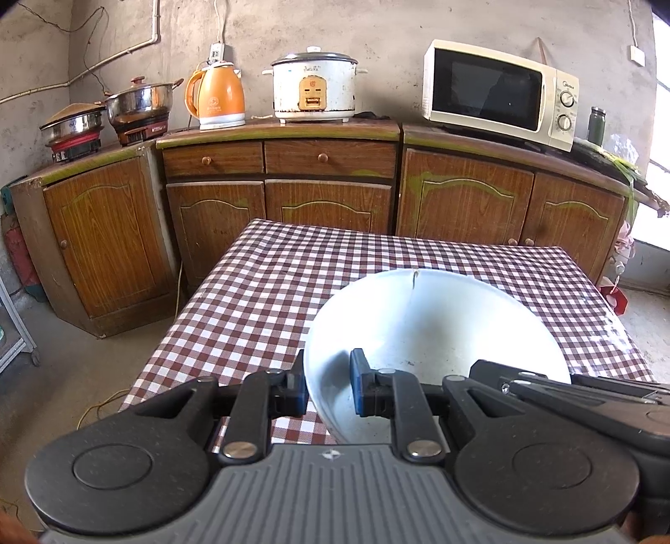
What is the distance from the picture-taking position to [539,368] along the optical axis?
0.429 ft

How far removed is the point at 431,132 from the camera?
2.398 feet

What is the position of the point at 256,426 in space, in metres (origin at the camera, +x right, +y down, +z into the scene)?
(-0.019, 0.034, 0.069)

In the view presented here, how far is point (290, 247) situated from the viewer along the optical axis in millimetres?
685

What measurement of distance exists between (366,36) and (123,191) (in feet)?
3.415

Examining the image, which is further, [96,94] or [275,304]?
[96,94]

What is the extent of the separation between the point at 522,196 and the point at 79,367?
158.1 centimetres

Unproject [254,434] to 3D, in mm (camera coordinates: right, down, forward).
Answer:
(-18, 35, 65)

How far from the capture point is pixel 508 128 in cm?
68.5

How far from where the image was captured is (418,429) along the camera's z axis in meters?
0.066

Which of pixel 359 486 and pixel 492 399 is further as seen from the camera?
pixel 492 399

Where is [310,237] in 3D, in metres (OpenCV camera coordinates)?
(-0.055, -0.112, 0.730)

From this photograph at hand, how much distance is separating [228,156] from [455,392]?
90.7cm

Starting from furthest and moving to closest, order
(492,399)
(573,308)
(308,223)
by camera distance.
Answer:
(308,223), (573,308), (492,399)

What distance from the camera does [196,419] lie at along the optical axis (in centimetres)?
7.0

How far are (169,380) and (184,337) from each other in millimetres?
83

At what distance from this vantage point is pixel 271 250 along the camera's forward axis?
0.671 metres

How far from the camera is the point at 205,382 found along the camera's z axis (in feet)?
0.299

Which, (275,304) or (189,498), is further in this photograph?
(275,304)

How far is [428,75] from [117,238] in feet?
3.645

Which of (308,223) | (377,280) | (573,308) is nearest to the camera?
(377,280)

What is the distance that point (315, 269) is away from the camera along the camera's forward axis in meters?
0.613

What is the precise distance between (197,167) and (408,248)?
671mm
